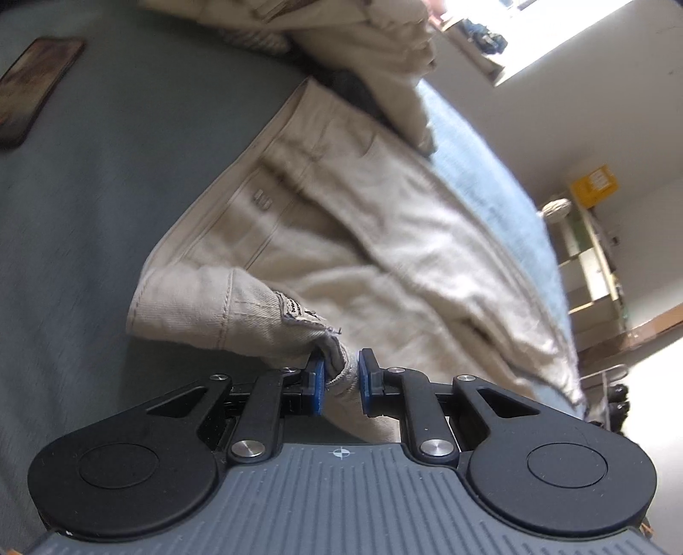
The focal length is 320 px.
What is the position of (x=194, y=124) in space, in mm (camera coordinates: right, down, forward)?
(-123, -134, 221)

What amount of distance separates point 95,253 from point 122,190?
0.158 ft

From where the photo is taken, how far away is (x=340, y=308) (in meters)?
0.247

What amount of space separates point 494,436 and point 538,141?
1815 mm

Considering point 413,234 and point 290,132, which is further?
point 413,234

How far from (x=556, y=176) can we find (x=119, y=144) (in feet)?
6.405

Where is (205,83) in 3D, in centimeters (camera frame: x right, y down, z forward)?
(-13.3, -19.5, 24.4)

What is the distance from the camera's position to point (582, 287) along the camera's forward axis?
1.239 m

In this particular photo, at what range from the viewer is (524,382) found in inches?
16.38

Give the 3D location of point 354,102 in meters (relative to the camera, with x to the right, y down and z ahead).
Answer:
(0.014, -0.240, 0.371)

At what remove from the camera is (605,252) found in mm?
1273

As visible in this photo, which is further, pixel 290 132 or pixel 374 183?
pixel 374 183

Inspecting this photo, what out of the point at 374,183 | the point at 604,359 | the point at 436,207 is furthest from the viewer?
the point at 604,359

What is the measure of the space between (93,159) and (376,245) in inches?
9.72

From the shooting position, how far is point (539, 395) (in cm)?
44.7

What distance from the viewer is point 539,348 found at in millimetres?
491

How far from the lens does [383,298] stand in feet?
0.886

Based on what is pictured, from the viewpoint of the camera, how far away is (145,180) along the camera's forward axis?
182 mm

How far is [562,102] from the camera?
1.134 meters

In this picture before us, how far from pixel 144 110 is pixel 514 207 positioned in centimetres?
83.4

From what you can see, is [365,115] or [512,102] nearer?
[365,115]

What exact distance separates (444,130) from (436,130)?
49 millimetres

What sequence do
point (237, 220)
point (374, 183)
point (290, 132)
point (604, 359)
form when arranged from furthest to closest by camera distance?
point (604, 359) > point (374, 183) > point (290, 132) > point (237, 220)
